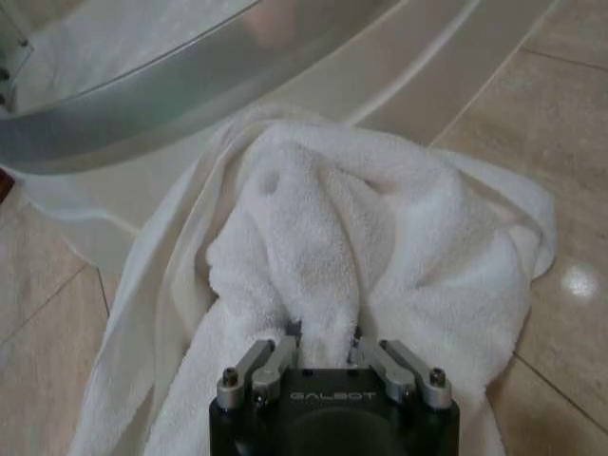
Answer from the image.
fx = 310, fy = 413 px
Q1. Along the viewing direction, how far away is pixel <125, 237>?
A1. around 39.4 centimeters

